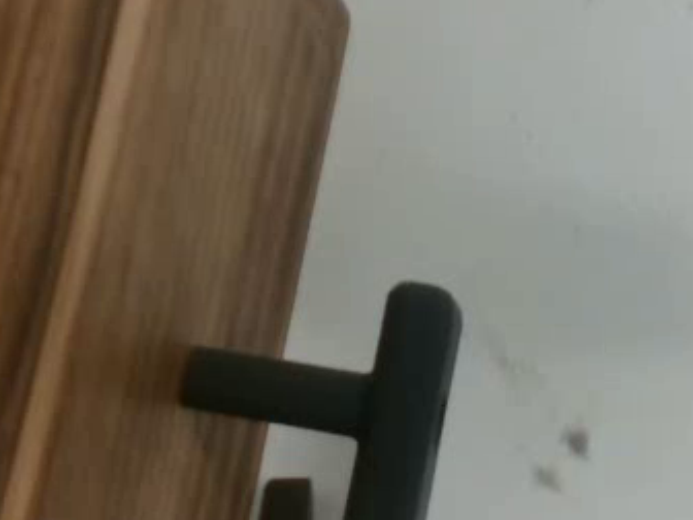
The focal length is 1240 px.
Please tell me the depth of the handle seen at (407, 415) as seen from the camera. I need it in centimeters. Roughly is fine. Answer in JSON.
Answer:
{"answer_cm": 24}
What depth does the camera see the spot at (516, 413) at? I need it in centimeters. Roughly is fine. Answer in JSON.
Answer:
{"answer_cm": 31}
What's the distance from my viewpoint to the spot at (613, 58)? I need it in centimeters. Roughly is fine. Answer in JSON.
Answer:
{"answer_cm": 32}
Calculate the distance from the spot at (186, 203) to the handle seen at (407, 415). I need it in centimeters. Roughly is fine. Answer in JSON.
Answer:
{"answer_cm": 6}
Distance from camera: which is greater, the spot at (646, 366) or the spot at (374, 455)? Answer in JSON.
Answer:
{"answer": "spot at (646, 366)"}
Between the spot at (349, 85) and the spot at (374, 455), what's the distance? I need it in centimeters. Roughly is fine. Answer in JSON.
Answer:
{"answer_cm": 13}
The spot at (685, 300) is how far from the camera? I need it in centimeters. Roughly is fine. Answer in JSON.
Answer:
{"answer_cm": 31}
